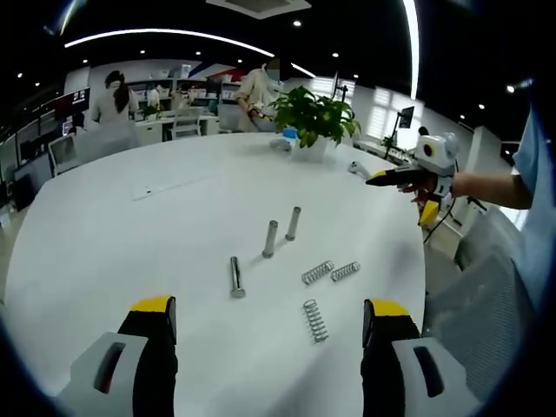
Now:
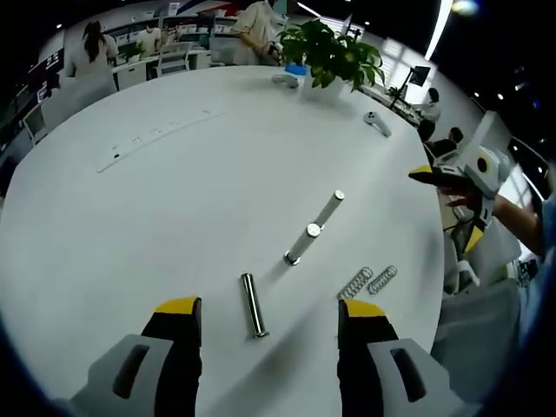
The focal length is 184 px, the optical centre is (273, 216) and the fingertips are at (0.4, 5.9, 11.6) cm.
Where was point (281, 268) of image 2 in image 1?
[259, 259]
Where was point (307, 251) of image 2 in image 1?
[282, 249]
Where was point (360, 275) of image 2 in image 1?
[324, 266]
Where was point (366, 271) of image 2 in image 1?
[328, 263]
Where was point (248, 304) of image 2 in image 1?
[232, 273]
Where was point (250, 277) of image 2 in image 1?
[235, 258]
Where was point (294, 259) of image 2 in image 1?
[269, 253]
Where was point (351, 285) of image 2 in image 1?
[314, 269]
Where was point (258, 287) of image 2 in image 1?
[241, 267]
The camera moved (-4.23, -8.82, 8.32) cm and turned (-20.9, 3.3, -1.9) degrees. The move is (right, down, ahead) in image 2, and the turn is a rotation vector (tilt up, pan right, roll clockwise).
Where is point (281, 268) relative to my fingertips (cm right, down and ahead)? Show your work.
Same point in image 1: (259, 259)
Lens distortion: small
Corrected for the turn = (259, 259) rotated by (20.9, -3.3, 1.9) degrees = (248, 190)
Disparity in y = 190 − 268 = -78 px
Pixels from centre = 190 − 216 = -26 px
Depth = (focal length × move down − pixels from centre × move ahead) ÷ disparity = (184 × (-8.82) − (-26) × 8.32) ÷ (-78) = (-1622.88 − (-216.32)) ÷ (-78) = -1406.56 ÷ (-78) = 18.0 cm
Right of the camera = (x − centre x) × depth ÷ focal length = (281 − 273) × 18.0 ÷ 184 = 0.8 cm
Down from the camera = (y − centre y) × depth ÷ focal length = (268 − 216) × 18.0 ÷ 184 = 5.1 cm
From the fingertips = (right, down, depth) − fingertips = (0.8, 5.1, 18.0) − (0.4, 5.9, 11.6) = (0.4, -0.8, 6.4) cm
Would the fingertips close on that exact spot? no
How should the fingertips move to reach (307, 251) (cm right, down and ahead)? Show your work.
Same point in image 1: (282, 249)
Lens distortion: small
Corrected for the turn = (282, 249) rotated by (20.9, -3.3, 1.9) degrees = (271, 181)
Disparity in y = 181 − 251 = -70 px
Pixels from centre = 181 − 216 = -35 px
Depth = (focal length × move down − pixels from centre × move ahead) ÷ disparity = (184 × (-8.82) − (-35) × 8.32) ÷ (-70) = (-1622.88 − (-291.2)) ÷ (-70) = -1331.68 ÷ (-70) = 19.0 cm
Right of the camera ≈ 3.7 cm
Down from the camera ≈ 3.7 cm
From the fingertips = (right, down, depth) − fingertips = (3.7, 3.7, 19.0) − (0.4, 5.9, 11.6) = (3.3, -2.2, 7.4) cm
Would the fingertips close on that exact spot? no
